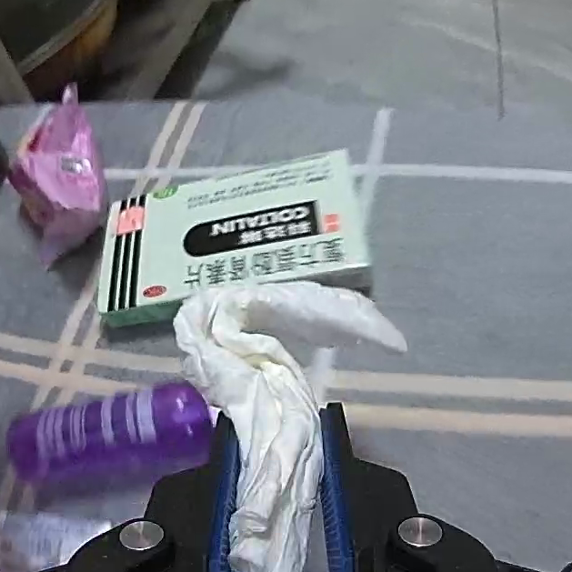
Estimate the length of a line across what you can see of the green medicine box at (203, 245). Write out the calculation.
True span ≈ 12.9 cm
Endpoints: (101, 265), (367, 214)
Apparent span = √((367 − 101)² + (265 − 214)²) = 271 px
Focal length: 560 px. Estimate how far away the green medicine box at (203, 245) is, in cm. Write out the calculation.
Depth = focal length × true span ÷ apparent span = 560 × 12.9 ÷ 271 = 26.7 cm
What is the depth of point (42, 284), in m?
0.286
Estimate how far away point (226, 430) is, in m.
0.110
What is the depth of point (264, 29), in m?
0.787
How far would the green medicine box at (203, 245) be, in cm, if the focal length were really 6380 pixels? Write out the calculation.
Depth = focal length × true span ÷ apparent span = 6380 × 12.9 ÷ 271 = 303.7 cm
